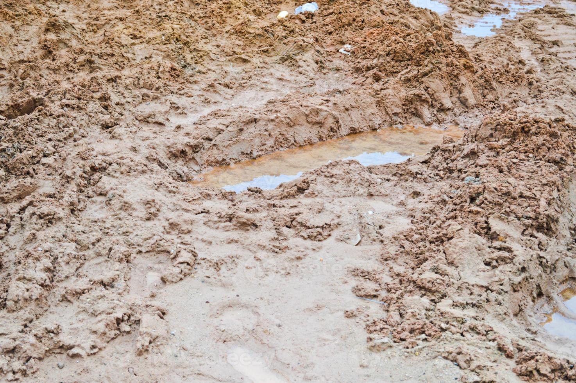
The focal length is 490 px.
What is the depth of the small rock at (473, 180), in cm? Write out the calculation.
Edge pixels: (464, 179), (481, 181)
Real size ~ 18.2 cm
Size in the image = sqrt((481 - 464)**2 + (181 - 179)**2) = 17 px
Distance = focal length * real size / size in the image = 490 * 18.2 / 17 = 524.6 cm
